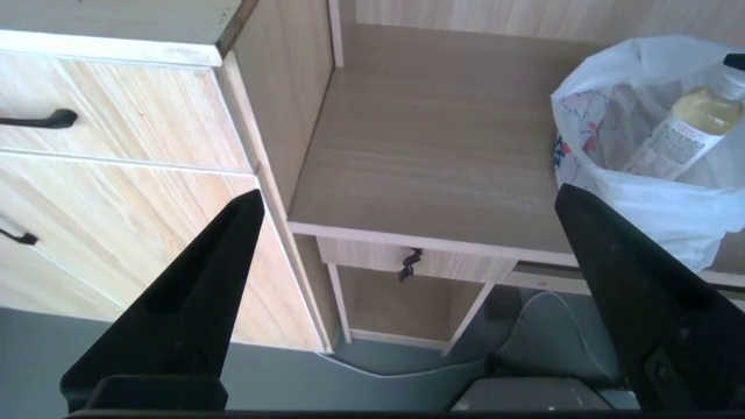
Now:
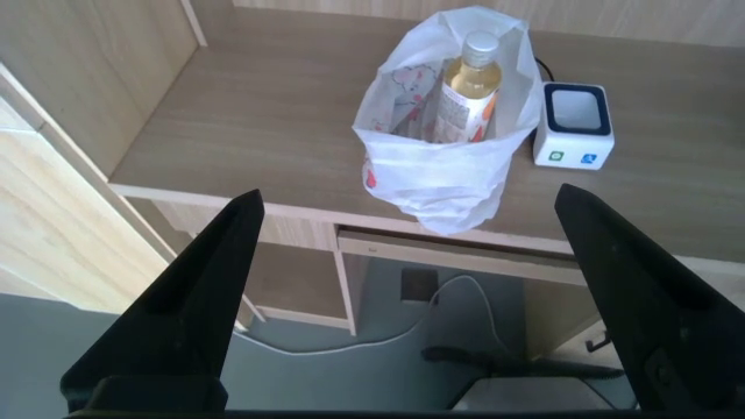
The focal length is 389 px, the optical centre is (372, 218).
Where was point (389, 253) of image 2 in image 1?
[558, 286]
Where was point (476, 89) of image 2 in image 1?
[721, 125]
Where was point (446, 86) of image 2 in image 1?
[676, 120]
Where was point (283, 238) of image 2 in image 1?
[448, 272]
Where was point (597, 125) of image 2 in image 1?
out of view
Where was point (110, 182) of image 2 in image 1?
[288, 220]
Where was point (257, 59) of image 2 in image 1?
[401, 81]
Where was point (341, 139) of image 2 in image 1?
[519, 169]
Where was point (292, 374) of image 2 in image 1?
[385, 398]
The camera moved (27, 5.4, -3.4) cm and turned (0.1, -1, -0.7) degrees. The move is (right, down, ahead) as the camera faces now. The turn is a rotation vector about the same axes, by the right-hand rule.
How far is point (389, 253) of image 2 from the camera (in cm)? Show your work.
Same point in image 1: (558, 286)
Lens distortion: small
Without the rotation = (558, 286) rotated by (-0.1, 1, 0.7) degrees = (566, 290)
Disparity in x = 566 - 389 = 177 px
Pixels from centre = 566 - 372 = 194 px
Depth = (focal length * move right - pixels from centre * move ahead) / disparity = (389 * 27 - 194 * (-3.4)) / 177 = (10503 - (-659.6)) / 177 = 11162.6 / 177 = 63.1 cm
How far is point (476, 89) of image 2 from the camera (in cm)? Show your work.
Same point in image 1: (721, 125)
Lens distortion: small
Without the rotation = (721, 125) rotated by (-0.1, 1, 0.7) degrees = (734, 129)
Disparity in x = 734 - 476 = 258 px
Pixels from centre = 734 - 372 = 362 px
Depth = (focal length * move right - pixels from centre * move ahead) / disparity = (389 * 27 - 362 * (-3.4)) / 258 = (10503 - (-1230.8)) / 258 = 11733.8 / 258 = 45.5 cm
